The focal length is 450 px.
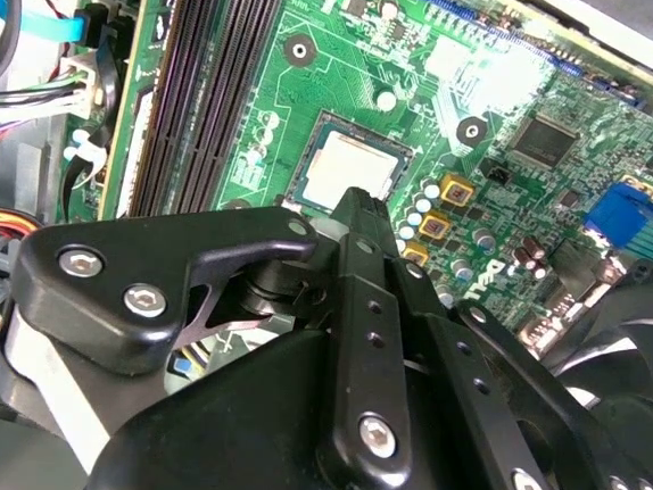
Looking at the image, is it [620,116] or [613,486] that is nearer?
[613,486]

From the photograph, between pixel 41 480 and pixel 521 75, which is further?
pixel 41 480

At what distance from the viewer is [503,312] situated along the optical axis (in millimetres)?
231

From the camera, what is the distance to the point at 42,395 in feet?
0.240

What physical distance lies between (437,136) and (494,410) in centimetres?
13.0

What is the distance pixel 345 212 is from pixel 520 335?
139 millimetres

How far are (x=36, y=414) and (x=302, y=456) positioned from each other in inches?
2.04

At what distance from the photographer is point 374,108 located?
0.180 metres

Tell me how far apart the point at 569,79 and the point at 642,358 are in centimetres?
10.6

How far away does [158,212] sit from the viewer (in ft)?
0.669

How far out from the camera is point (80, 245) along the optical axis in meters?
0.075

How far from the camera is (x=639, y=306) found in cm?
14.9

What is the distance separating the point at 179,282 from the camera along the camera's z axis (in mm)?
78

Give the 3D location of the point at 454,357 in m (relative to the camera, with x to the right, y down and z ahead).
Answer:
(0.025, 0.022, 0.088)

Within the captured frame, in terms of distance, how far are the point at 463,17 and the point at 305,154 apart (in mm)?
78

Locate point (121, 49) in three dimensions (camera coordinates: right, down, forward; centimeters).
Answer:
(-6.9, -6.6, 15.1)

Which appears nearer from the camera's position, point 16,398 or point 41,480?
point 16,398

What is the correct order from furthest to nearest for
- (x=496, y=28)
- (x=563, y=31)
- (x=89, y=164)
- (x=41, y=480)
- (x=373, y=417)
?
(x=41, y=480)
(x=89, y=164)
(x=496, y=28)
(x=563, y=31)
(x=373, y=417)

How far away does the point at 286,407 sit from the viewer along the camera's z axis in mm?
69

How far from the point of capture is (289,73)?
17.5 cm

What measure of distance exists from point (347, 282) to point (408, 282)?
0.027 meters

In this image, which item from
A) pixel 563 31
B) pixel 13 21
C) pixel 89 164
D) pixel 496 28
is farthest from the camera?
pixel 89 164

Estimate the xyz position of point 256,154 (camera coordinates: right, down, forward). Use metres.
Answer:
(-0.029, -0.038, 0.189)
